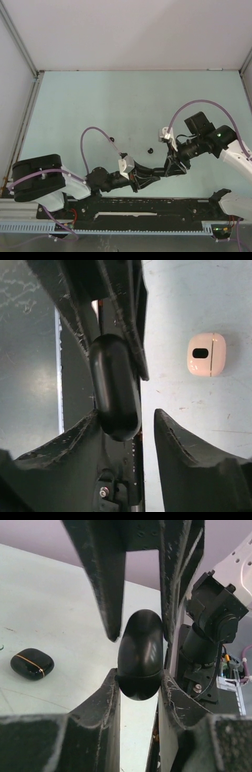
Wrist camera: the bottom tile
Measured across, the black oval charging case near 32,664 comes to 5 cm.
